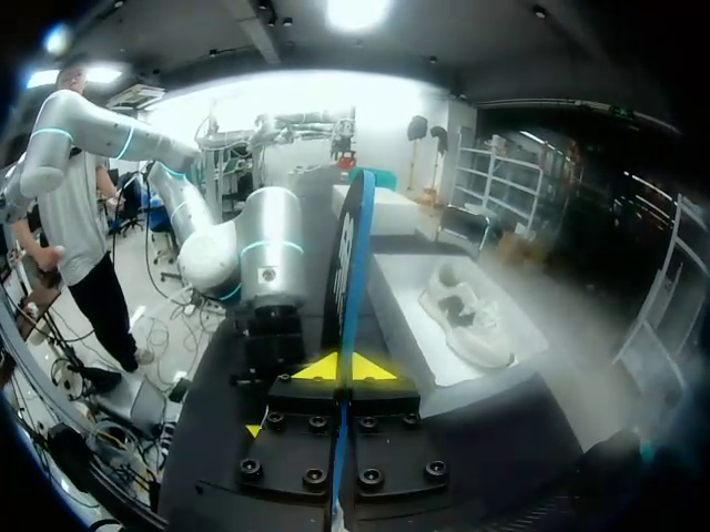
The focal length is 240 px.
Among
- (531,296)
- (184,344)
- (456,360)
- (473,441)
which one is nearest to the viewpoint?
(473,441)

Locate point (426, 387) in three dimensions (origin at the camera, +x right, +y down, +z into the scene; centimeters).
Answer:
(10.7, 16.3, 27.6)

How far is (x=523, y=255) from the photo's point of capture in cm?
246.7

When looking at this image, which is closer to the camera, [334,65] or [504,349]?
[504,349]

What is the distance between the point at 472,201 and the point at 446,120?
1719 mm

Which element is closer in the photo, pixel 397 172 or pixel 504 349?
pixel 504 349

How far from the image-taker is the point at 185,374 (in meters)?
1.028

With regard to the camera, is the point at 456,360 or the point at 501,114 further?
the point at 501,114

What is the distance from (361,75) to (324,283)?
4.294 m

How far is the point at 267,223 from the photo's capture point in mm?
320

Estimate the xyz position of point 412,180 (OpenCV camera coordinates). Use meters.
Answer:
(1.228, -1.665, 4.145)

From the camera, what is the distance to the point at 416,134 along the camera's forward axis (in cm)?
364.7

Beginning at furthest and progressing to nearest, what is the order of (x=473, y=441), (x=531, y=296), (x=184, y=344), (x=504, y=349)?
(x=531, y=296)
(x=184, y=344)
(x=504, y=349)
(x=473, y=441)

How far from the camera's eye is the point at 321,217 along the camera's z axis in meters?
1.127

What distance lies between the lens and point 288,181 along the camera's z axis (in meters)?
3.801

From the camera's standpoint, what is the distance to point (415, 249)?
865 mm

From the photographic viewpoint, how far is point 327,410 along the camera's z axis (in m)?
0.074

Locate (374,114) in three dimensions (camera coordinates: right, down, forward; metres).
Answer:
(0.474, -2.716, 3.519)

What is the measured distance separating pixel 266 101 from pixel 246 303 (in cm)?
432.8

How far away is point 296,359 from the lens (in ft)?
0.891

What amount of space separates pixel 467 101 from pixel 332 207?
4.558 meters

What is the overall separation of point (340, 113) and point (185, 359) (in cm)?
181.5

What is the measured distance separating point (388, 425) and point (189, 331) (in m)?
1.717
